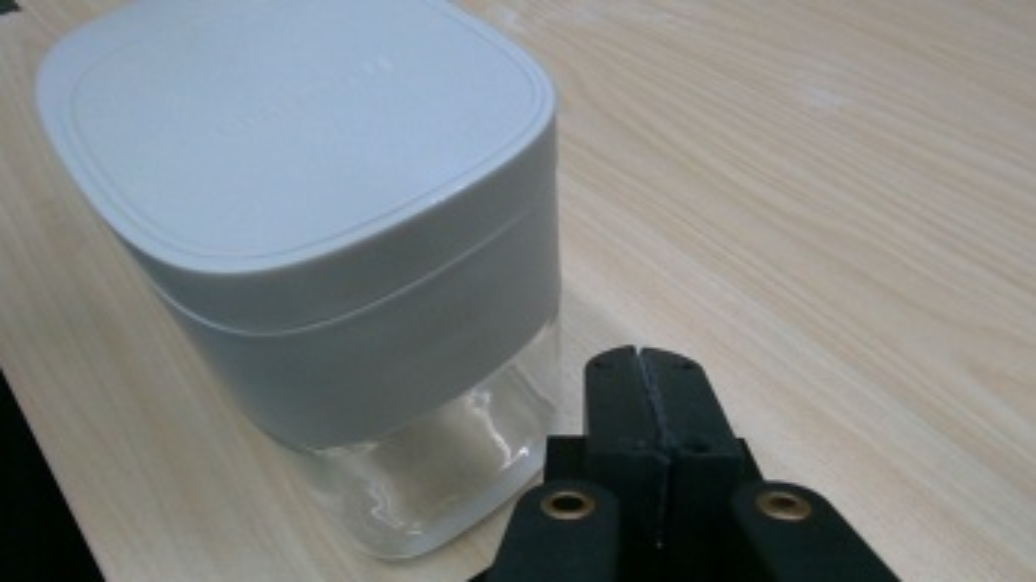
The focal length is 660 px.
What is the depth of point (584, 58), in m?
0.332
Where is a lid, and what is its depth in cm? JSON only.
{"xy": [274, 127], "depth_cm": 10.3}
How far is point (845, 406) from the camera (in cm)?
21.1
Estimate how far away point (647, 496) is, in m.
0.079
